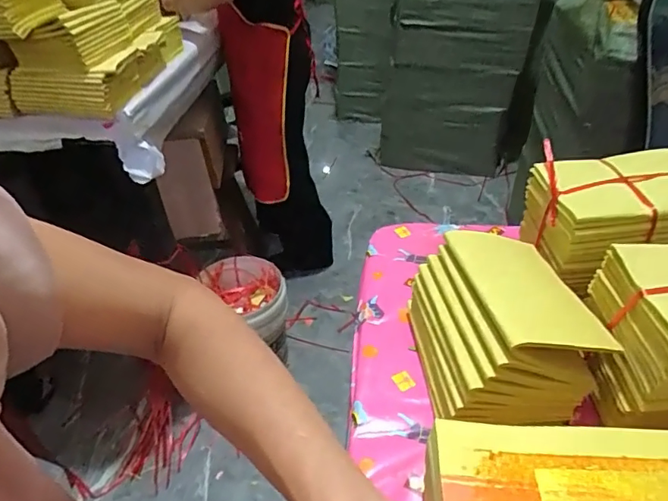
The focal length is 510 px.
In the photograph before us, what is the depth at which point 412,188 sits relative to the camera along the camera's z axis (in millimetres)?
2072

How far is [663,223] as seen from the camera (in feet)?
1.591

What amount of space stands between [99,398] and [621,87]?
149.1 cm

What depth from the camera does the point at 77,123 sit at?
877 mm

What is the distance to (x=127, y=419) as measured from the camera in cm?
133.6

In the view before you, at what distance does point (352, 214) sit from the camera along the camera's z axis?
2.098 metres

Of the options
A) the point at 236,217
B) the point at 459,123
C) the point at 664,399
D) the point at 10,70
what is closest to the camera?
the point at 664,399

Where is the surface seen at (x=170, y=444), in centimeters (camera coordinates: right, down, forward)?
(-40.8, 48.5, 128.7)

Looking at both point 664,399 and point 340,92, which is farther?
point 340,92

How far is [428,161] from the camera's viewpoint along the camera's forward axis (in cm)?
230.8

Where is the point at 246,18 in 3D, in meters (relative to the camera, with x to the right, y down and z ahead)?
(-0.210, -0.558, 1.235)

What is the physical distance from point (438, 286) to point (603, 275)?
0.149m

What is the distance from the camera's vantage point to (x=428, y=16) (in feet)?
5.925

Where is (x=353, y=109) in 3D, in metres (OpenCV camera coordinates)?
(0.096, -0.672, 2.425)

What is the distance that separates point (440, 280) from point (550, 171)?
17.7 centimetres

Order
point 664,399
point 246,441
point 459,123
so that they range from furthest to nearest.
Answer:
point 459,123
point 664,399
point 246,441

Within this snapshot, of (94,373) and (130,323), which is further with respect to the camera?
(94,373)

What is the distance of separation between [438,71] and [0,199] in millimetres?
1862

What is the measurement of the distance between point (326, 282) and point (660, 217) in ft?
4.355

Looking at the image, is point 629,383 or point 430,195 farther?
point 430,195

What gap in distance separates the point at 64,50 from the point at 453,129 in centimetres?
157.1

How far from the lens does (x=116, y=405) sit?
137.6cm

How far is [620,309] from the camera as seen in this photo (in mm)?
427
